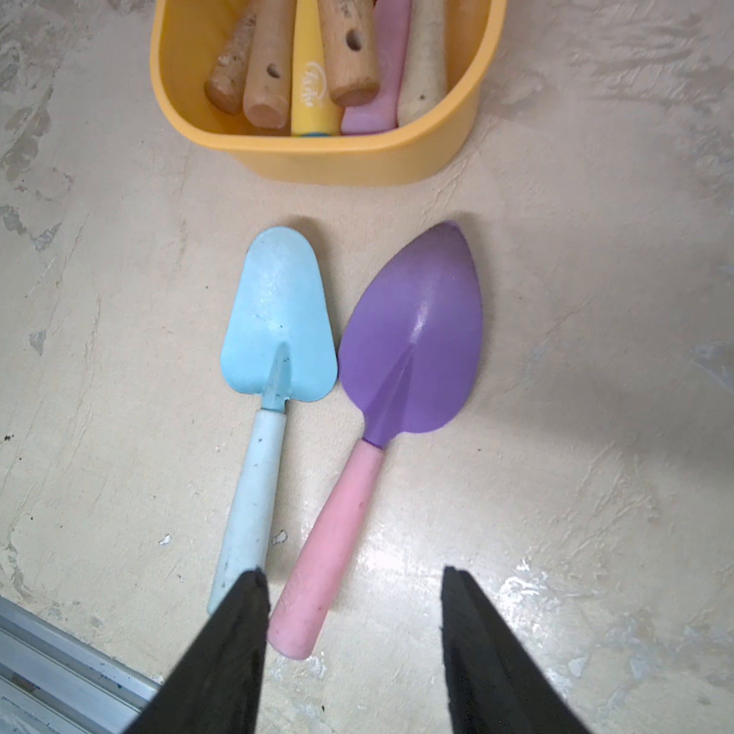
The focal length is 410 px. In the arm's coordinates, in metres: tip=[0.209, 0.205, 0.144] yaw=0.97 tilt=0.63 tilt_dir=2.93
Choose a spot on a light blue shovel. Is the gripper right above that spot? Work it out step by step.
Light blue shovel: pixel (281, 319)
Going straight down, the gripper lands at: (420, 493)
Offset right in the picture ~ -0.081 m
Offset up in the picture ~ 0.091 m
Picture right, in the arm's axes = (cos(yaw), sin(yaw)) = (cos(0.97), sin(0.97)) = (0.565, 0.825)
Picture up, in the arm's axes = (-sin(yaw), cos(yaw)) = (-0.825, 0.565)
Move = offset right * picture right + offset up * picture up = -0.081 * (0.565, 0.825) + 0.091 * (-0.825, 0.565) = (-0.121, -0.015) m
Goal = tip + move = (0.209, 0.205) + (-0.121, -0.015) = (0.088, 0.190) m
Length of the move = sqrt((-0.121)**2 + (-0.015)**2) = 0.122 m
Lined up (within 0.02 m)? 0.122 >= 0.02, so no
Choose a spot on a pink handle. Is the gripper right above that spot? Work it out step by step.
Pink handle: pixel (329, 551)
Going straight down, the gripper lands at: (420, 493)
Offset right in the picture ~ -0.044 m
Offset up in the picture ~ -0.025 m
Picture right, in the arm's axes = (cos(yaw), sin(yaw)) = (cos(0.97), sin(0.97)) = (0.565, 0.825)
Picture up, in the arm's axes = (-sin(yaw), cos(yaw)) = (-0.825, 0.565)
Move = offset right * picture right + offset up * picture up = -0.044 * (0.565, 0.825) + (-0.025) * (-0.825, 0.565) = (-0.004, -0.050) m
Goal = tip + move = (0.209, 0.205) + (-0.004, -0.050) = (0.205, 0.155) m
Length of the move = sqrt((-0.004)**2 + (-0.050)**2) = 0.050 m
Lined up (within 0.02 m)? 0.050 >= 0.02, so no
